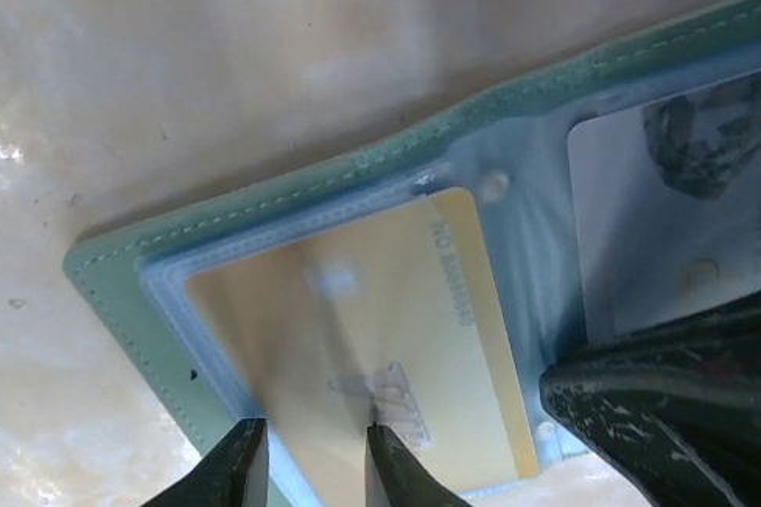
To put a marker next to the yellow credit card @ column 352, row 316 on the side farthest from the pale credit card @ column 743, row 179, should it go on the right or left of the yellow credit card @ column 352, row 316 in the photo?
Left.

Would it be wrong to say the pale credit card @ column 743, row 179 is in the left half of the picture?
Yes.

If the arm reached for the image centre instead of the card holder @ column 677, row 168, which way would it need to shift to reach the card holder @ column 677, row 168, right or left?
Right.

